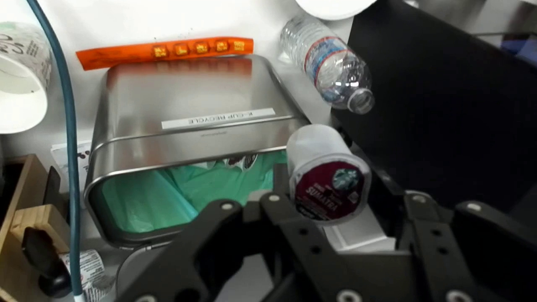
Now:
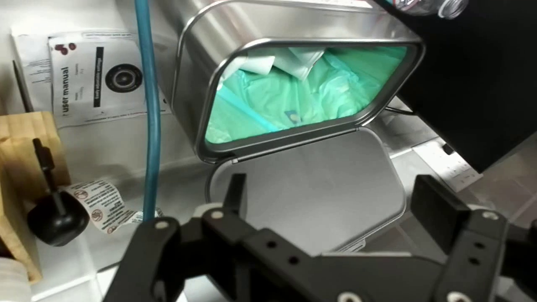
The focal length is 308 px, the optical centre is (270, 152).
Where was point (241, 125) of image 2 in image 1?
[167, 216]
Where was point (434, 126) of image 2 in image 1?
hidden
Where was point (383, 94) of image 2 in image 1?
hidden
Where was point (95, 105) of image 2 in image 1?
hidden
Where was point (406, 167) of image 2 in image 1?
hidden
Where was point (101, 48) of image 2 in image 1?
hidden
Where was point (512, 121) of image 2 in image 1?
hidden
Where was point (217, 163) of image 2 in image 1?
[133, 250]
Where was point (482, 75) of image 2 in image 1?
[441, 158]
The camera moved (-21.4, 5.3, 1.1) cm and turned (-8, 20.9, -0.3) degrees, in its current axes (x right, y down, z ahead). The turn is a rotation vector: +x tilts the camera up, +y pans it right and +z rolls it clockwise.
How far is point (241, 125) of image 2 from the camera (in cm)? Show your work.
Match in image 1: (167, 216)
Lens distortion: small
Corrected for the turn = (167, 216) rotated by (8, -20.9, 0.3) degrees = (21, 180)
Shift in x = 21 - 241 = -220 px
Pixels from centre = 21 - 270 = -249 px
Depth = (focal length * move right - pixels from centre * move ahead) / shift = (308 * (-21.4) - (-249) * 1.1) / (-220) = (-6591.2 - (-273.9)) / (-220) = -6317.3 / (-220) = 28.7 cm
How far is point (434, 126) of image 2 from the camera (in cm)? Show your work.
Match in image 1: hidden, so can't triangulate
Estimated depth ~ 46.0 cm
